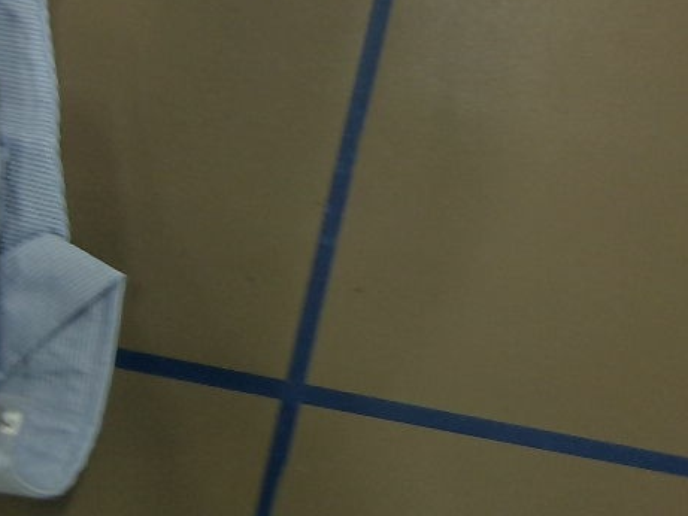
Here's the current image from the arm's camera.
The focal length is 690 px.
1. please estimate depth for point (87, 145)
No need to be exact. Reply in plain English.
The range from the camera to point (87, 145) is 35 cm.
2. Distance of point (279, 43) from the lens? No need to be exact. Reply in plain English.
Along the camera's viewing axis, point (279, 43) is 36 cm out.
3. What's the range from the camera to point (270, 488)? No need to be exact. Reply in plain English.
The camera is separated from point (270, 488) by 35 cm.
4. Point (44, 66) is less than 60 cm from camera, true? True or false?
true
5. how far away is point (454, 515) from the camera in this shot
No need to be exact. Reply in plain English.
The distance from the camera to point (454, 515) is 35 cm.
6. For this image, determine the depth of point (75, 336). No need to be exact. Reply in plain English.
Point (75, 336) has a depth from the camera of 34 cm.
7. Point (454, 515) to point (279, 43), how far? No need to be exact. Reply in plain English.
The actual distance between point (454, 515) and point (279, 43) is close to 26 cm.
8. Compute the depth of point (261, 457) in camera coordinates. No need to be exact. Reply in plain English.
The camera is separated from point (261, 457) by 35 cm.
